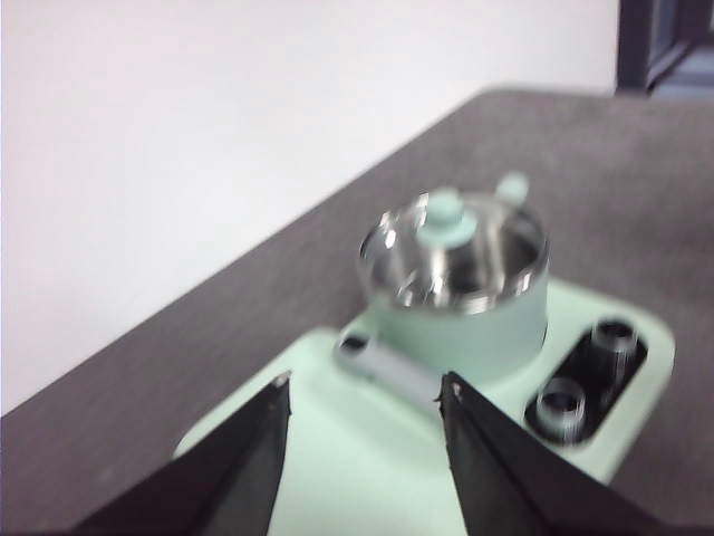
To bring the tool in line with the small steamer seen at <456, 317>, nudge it right.
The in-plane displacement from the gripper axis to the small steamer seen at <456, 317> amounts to 7 cm to the right and 9 cm down.
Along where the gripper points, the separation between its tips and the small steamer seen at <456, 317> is 23 cm.
